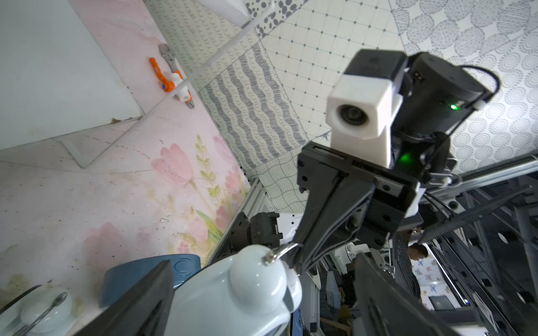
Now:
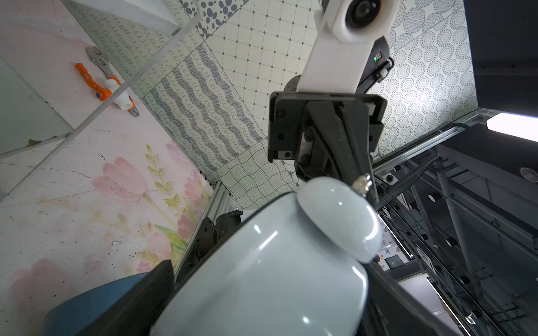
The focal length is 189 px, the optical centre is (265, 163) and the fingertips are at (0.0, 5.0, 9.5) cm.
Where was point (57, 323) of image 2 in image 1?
[112, 281]
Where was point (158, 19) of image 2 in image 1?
[235, 10]
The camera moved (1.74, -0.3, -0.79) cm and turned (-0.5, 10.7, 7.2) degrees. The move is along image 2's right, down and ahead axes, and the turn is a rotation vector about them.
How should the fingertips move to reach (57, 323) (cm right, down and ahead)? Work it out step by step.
Same point in image 1: (112, 281)
Lens distortion: small
Corrected for the turn = (112, 281) rotated by (0.5, -10.7, -7.2) degrees = (64, 325)
Shift in x = 64 - 57 = 7 px, too small to triangulate
Depth by eye ≈ 20.0 cm
Right of the camera ≈ -22.1 cm
Down from the camera ≈ 15.9 cm
Offset = (right, down, depth) - fingertips = (-22.1, 15.9, 20.0) - (0.0, 5.0, 9.5) = (-22.1, 10.9, 10.5) cm
Would the fingertips close on that exact spot? no
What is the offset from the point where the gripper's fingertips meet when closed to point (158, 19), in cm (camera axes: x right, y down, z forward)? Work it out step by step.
Same point in image 1: (235, 10)
Lens distortion: small, but non-square pixels can throw off triangulation
Depth by eye ≈ 14.5 cm
Right of the camera ≈ -8.2 cm
Down from the camera ≈ -10.4 cm
Offset = (right, down, depth) - fingertips = (-8.2, -10.4, 14.5) - (0.0, 5.0, 9.5) = (-8.2, -15.4, 5.0) cm
Would the fingertips close on that exact spot? no
